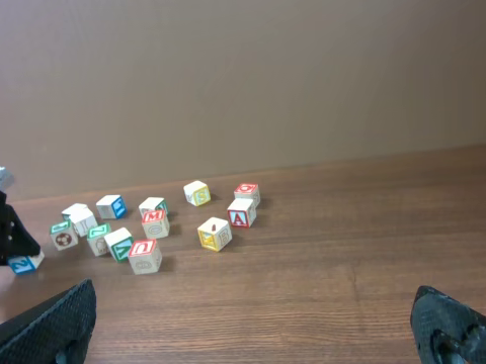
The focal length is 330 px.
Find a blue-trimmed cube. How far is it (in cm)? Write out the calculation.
Position in the image: (114, 206)
Edge pixels: (96, 207), (126, 207)
Size in the image = 126 - 96 = 30 px
Real size ≈ 4.7 cm
Distance from the camera = focal length × real size / size in the image = 330 × 4.7 / 30 = 51.7 cm
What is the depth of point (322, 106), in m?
0.576
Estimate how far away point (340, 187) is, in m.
0.526
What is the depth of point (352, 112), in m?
0.578
